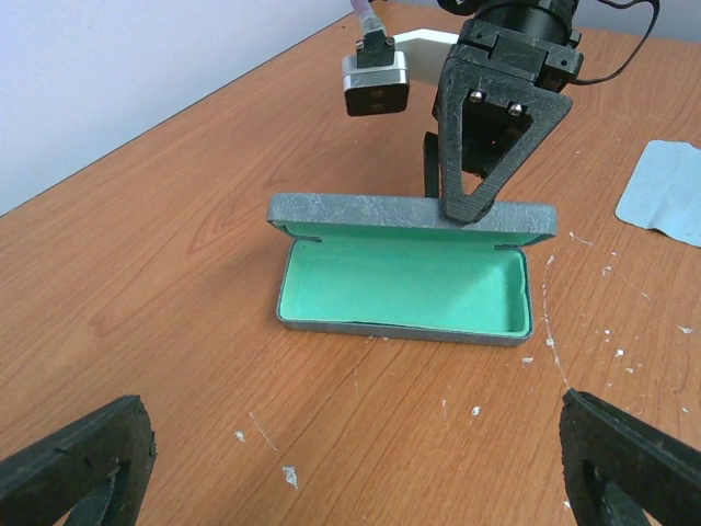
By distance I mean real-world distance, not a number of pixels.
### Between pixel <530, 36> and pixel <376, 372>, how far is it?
20.5 cm.

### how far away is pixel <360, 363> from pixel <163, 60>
45.2 cm.

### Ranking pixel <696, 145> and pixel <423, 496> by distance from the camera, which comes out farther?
Pixel <696, 145>.

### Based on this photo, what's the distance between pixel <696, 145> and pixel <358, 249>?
35.0 cm.

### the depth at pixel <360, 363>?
27.1 cm.

